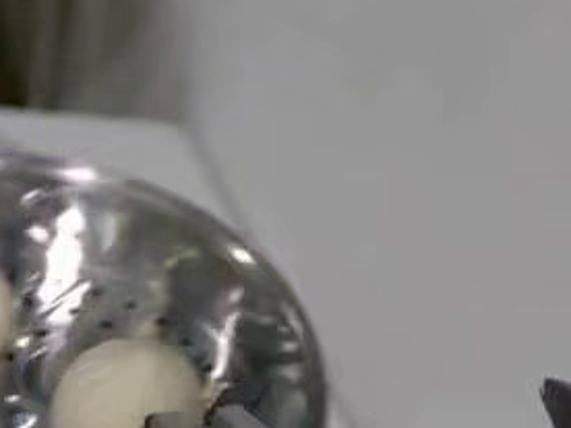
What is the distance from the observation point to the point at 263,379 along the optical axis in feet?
1.18

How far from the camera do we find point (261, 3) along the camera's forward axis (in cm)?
82.7

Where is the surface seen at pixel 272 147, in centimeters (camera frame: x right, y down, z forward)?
(-1.2, -7.5, 78.3)

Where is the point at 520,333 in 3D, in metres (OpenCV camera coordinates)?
(0.158, 0.081, 0.437)

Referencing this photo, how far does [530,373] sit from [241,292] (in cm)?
19.7

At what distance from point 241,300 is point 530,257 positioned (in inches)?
7.52

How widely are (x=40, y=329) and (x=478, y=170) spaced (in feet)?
1.00

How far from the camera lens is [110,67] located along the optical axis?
4.711ft

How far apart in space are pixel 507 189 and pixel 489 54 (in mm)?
100

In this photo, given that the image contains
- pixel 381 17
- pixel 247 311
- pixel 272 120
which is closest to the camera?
pixel 247 311

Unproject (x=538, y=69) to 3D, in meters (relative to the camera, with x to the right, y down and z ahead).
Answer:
(0.168, -0.096, 0.431)

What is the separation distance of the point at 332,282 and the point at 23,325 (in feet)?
1.01

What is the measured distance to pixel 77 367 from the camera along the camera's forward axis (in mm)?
370

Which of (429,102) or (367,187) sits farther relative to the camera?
(367,187)

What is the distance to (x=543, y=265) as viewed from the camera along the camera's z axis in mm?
421

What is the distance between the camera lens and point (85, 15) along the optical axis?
1.61m

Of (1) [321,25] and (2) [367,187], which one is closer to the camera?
(2) [367,187]

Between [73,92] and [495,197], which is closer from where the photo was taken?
[495,197]

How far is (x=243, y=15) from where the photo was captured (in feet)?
2.86

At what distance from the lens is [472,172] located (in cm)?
48.5

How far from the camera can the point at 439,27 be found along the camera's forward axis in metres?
0.52

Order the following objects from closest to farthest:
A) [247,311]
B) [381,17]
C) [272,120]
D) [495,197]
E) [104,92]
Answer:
[247,311], [495,197], [381,17], [272,120], [104,92]

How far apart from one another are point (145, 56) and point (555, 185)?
949 mm
